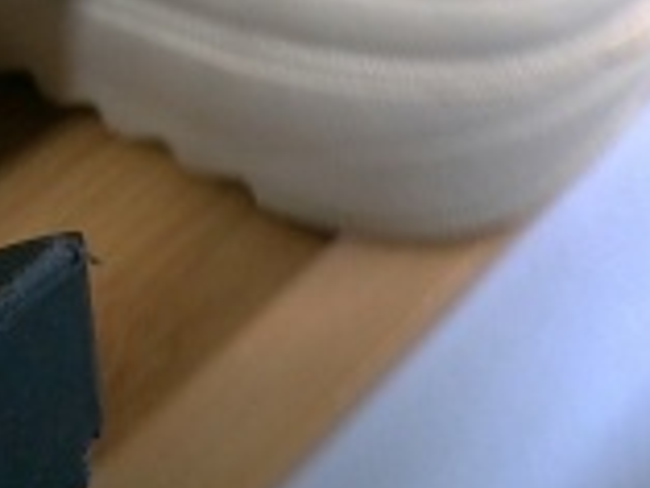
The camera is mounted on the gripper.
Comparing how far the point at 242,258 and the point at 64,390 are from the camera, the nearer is the point at 64,390.
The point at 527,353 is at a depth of 145 mm.
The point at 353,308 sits 146 mm from the camera.
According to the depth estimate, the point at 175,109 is 149 mm from the camera.
